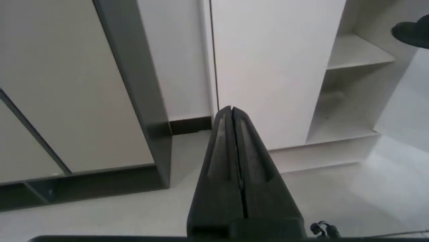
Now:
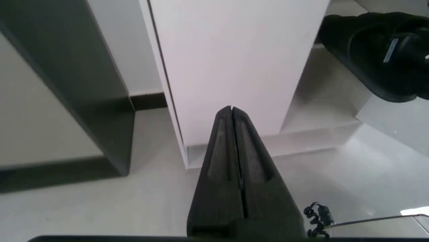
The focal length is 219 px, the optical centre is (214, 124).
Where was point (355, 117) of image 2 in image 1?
[373, 130]
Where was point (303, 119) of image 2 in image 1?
[325, 133]
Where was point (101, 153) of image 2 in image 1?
[152, 163]
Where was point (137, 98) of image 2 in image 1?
[175, 123]
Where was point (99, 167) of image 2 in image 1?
[147, 177]
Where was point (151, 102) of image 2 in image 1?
[187, 127]
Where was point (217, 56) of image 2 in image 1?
[256, 73]
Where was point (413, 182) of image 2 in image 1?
out of view
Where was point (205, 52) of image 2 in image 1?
[248, 70]
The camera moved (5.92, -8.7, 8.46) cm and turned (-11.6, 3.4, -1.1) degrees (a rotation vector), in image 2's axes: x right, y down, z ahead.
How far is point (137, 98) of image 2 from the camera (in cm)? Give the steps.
In image 1: (175, 123)
Lens distortion: small
Corrected for the turn = (175, 123) rotated by (11.6, -3.4, 1.1) degrees = (161, 77)
Parallax in x = 161 − 137 = 24 px
Pixels from centre = 161 − 214 = -53 px
Depth = (focal length × move right − pixels from centre × move ahead) ÷ parallax = (219 × 5.92 − (-53) × 8.46) ÷ 24 = (1296.48 − (-448.38)) ÷ 24 = 1744.86 ÷ 24 = 72.7 cm
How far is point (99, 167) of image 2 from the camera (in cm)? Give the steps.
In image 1: (147, 177)
Lens distortion: small
Corrected for the turn = (147, 177) rotated by (11.6, -3.4, 1.1) degrees = (134, 131)
Parallax in y = 131 − 167 = -36 px
Pixels from centre = 131 − 124 = 7 px
Depth = (focal length × move down − pixels from centre × move ahead) ÷ parallax = (219 × (-8.7) − 7 × 8.46) ÷ (-36) = (-1905.3 − 59.22) ÷ (-36) = -1964.52 ÷ (-36) = 54.6 cm
